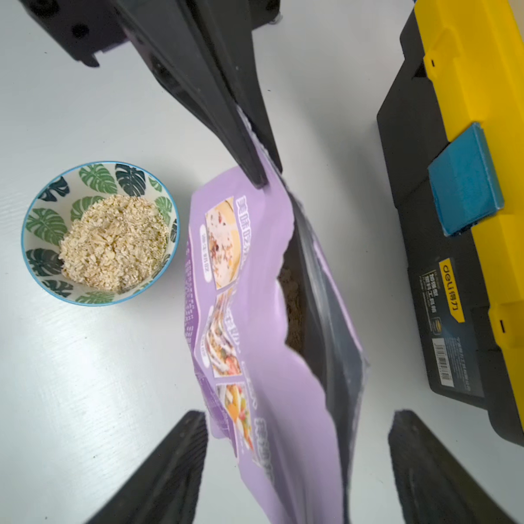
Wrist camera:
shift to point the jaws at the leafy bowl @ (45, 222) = Left 22.1 centimetres, up 0.0 centimetres.
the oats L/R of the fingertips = Left.
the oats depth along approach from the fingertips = 17.9 centimetres.
